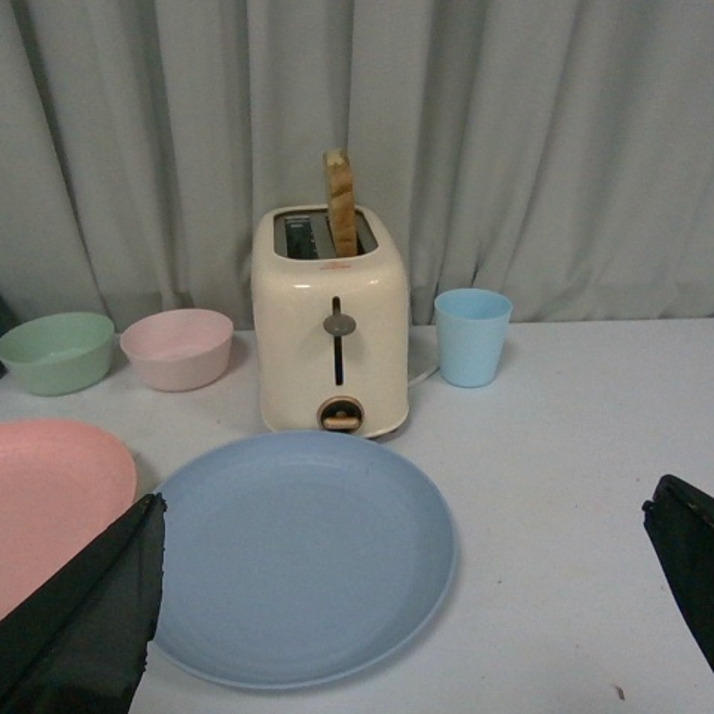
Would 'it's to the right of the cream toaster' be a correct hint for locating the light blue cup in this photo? Yes
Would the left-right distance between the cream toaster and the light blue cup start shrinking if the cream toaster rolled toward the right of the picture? Yes
